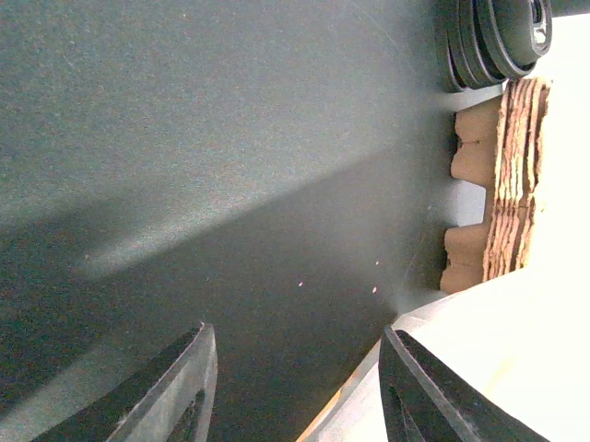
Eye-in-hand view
Query: How far apart are the spot at pixel (x=358, y=78) and the spot at pixel (x=95, y=373) in real space, point to point, in cm? Number only.
Result: 17.2
Query: how far is it the spot at pixel (x=510, y=75) to the spot at pixel (x=29, y=66)
[cm] Number only.
Result: 29.5
Query: Identify the one closer to the camera: the spot at pixel (x=55, y=64) or the spot at pixel (x=358, y=78).
Result: spot at pixel (x=55, y=64)
Query: Is the spot at pixel (x=325, y=165) less than 8 centimeters out from the lens?
Result: No
Query: Guess how far the spot at pixel (x=95, y=373) is from the lens. [cm] Number only.
Result: 9.8
Query: Which one's further back, the spot at pixel (x=99, y=188) or the spot at pixel (x=510, y=75)?
Result: spot at pixel (x=510, y=75)
Query: depth from camera for the spot at pixel (x=29, y=66)
[cm] Number only.
Result: 8.0
